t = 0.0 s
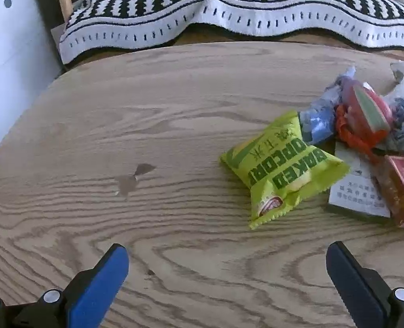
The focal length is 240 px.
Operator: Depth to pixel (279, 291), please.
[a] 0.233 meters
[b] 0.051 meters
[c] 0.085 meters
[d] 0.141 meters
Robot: d
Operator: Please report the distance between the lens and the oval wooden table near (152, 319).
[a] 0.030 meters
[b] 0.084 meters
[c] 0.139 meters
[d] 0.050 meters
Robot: c
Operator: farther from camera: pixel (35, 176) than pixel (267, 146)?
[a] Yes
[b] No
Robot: a
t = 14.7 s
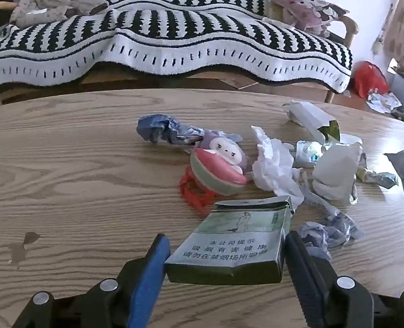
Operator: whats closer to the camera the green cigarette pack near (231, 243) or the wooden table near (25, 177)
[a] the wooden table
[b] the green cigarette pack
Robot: b
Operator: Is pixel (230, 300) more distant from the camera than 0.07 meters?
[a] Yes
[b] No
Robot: a
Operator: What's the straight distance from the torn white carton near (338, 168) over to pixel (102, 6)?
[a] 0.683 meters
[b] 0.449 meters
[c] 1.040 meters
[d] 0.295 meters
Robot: c
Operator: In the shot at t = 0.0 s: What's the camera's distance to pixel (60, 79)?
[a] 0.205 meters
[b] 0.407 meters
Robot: b
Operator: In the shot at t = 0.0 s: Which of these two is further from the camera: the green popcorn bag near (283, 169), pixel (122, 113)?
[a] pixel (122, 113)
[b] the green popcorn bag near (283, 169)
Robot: a
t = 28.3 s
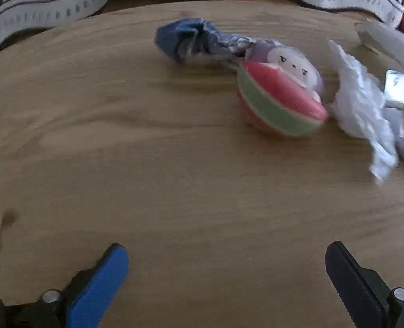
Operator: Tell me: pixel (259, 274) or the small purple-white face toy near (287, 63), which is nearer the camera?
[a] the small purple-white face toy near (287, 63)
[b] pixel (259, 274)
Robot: b
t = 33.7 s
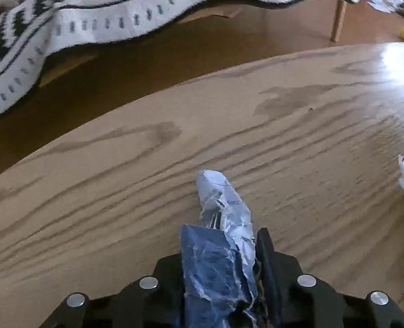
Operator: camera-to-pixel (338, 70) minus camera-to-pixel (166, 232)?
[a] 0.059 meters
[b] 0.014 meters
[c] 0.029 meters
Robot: a
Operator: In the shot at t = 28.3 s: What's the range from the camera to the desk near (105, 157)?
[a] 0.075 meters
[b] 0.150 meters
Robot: b
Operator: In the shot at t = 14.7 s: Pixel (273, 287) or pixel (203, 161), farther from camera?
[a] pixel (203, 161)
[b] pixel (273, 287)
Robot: a
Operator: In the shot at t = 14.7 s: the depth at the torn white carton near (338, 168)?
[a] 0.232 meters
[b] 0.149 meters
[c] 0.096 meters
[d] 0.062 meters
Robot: a
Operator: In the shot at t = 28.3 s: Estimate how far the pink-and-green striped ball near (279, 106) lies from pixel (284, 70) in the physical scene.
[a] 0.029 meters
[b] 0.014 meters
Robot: a
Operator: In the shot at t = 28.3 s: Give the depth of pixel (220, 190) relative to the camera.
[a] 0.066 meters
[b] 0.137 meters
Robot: b
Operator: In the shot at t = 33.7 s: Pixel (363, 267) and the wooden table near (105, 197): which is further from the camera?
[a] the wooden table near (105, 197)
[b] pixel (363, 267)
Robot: a
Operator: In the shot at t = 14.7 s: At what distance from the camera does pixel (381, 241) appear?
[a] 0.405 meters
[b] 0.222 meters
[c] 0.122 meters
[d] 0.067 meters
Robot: b
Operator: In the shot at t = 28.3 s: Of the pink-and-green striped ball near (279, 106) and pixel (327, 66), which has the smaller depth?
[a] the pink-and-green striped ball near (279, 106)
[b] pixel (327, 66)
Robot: a
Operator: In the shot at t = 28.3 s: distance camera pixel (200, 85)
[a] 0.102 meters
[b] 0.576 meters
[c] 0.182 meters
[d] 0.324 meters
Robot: c
